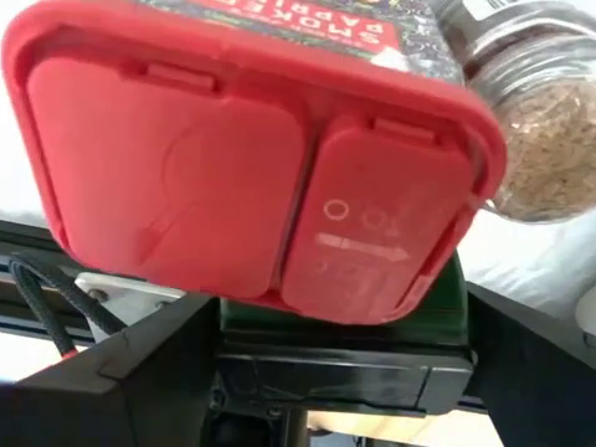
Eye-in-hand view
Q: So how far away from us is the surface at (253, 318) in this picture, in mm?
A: I'd estimate 81 mm.
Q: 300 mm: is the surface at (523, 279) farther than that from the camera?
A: Nope
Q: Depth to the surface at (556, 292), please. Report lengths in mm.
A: Maybe 182 mm.
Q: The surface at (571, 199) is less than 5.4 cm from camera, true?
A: Nope
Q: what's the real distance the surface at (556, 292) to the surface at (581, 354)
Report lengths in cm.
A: My estimate is 13.9 cm.
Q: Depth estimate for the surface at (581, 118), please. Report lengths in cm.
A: It's 6.9 cm away.
